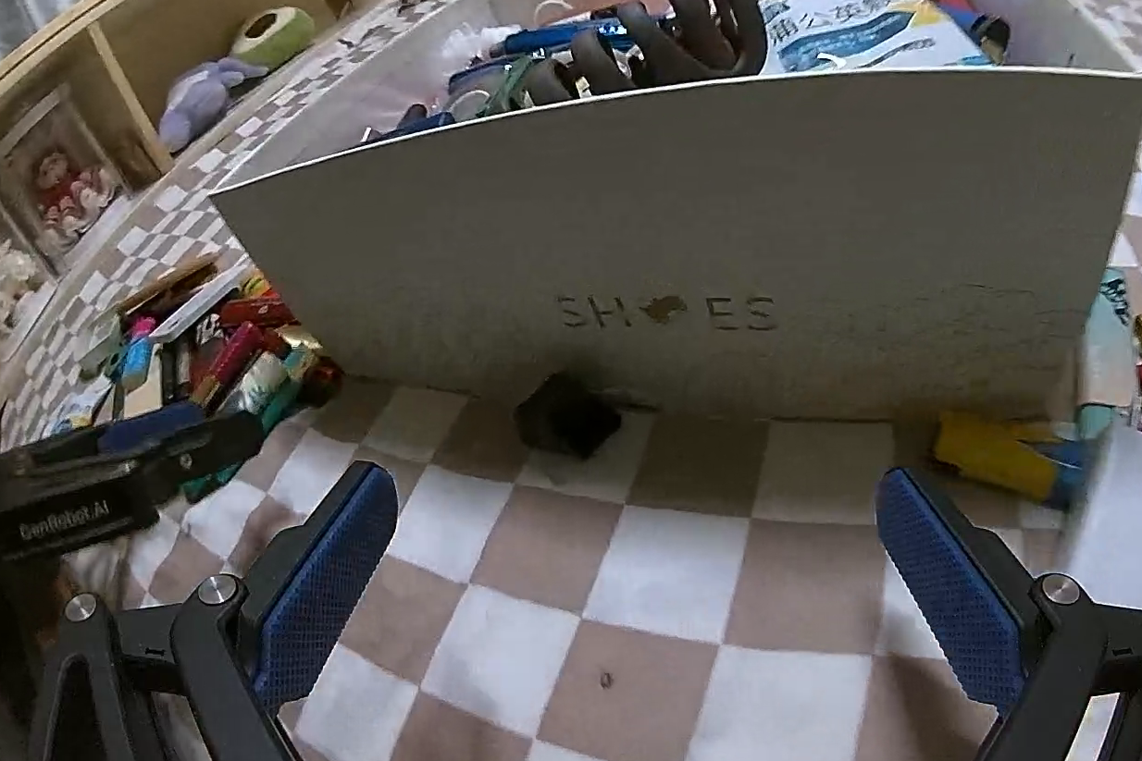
Prompt: If the arm drove the camera straight at either of the small black cube-shaped block at pixel 564,416 or the purple plush toy at pixel 199,94 at the same speed, which would leave more time to stop before impact?
Response: the purple plush toy

Prompt: Sliding a ruler held flat across the picture from its bottom edge upward, which of the purple plush toy at pixel 199,94 or the small black cube-shaped block at pixel 564,416 does the ruler reach first?
Response: the small black cube-shaped block

Prompt: If a second camera were placed far out along the first camera's view direction, facing back at it, which object would it see as more distant, the purple plush toy at pixel 199,94 or the small black cube-shaped block at pixel 564,416?
Response: the small black cube-shaped block

Prompt: After a quarter turn clockwise, is the small black cube-shaped block at pixel 564,416 below or above the purple plush toy at pixel 199,94?
Response: below

Prompt: Two claims: the purple plush toy at pixel 199,94 is to the left of the small black cube-shaped block at pixel 564,416, or the purple plush toy at pixel 199,94 is to the right of the small black cube-shaped block at pixel 564,416, from the camera's view. Which direction appears in the true claim: left or right?
Response: left

